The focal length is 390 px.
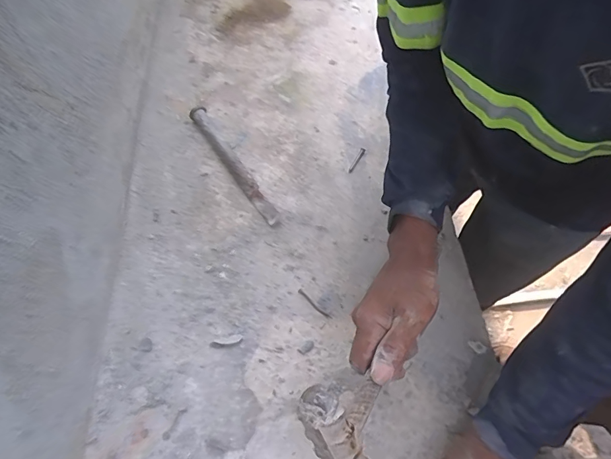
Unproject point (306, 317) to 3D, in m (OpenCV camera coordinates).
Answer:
(0.001, 0.109, 0.495)

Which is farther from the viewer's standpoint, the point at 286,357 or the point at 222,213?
the point at 222,213

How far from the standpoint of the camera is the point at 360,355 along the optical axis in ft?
1.17

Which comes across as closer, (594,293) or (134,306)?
(594,293)

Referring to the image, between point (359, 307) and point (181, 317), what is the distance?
0.779 feet

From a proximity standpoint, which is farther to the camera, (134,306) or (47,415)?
(134,306)

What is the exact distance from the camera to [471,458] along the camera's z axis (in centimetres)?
36.7

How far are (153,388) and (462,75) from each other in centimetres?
44.5

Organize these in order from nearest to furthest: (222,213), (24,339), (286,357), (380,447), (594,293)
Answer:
(24,339) < (594,293) < (380,447) < (286,357) < (222,213)

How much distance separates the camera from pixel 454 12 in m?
0.29

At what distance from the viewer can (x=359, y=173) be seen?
0.60 m

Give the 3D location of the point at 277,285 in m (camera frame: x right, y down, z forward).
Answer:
(-0.037, 0.073, 0.517)

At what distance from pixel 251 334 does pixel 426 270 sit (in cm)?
23.0

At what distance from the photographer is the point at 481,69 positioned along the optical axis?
31.3 centimetres

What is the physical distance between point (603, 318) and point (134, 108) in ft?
2.04

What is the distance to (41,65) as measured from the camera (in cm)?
35.0

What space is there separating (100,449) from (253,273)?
24.6 cm

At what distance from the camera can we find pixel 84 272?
41.1cm

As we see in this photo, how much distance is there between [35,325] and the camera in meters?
0.33

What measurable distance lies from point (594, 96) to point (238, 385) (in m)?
0.41

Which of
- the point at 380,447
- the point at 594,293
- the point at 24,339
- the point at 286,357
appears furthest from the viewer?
the point at 286,357

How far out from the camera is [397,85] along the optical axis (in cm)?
43.6

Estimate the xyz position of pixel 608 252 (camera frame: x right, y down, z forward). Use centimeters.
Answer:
(27.7, 2.1, 36.3)
